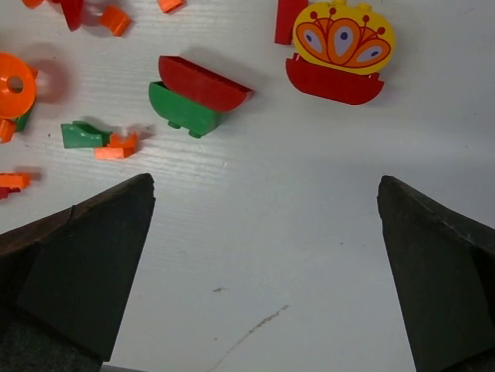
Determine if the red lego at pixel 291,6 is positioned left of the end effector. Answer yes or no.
no
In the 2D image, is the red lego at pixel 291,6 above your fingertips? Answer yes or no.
yes
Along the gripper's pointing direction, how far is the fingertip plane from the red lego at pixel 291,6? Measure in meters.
0.148
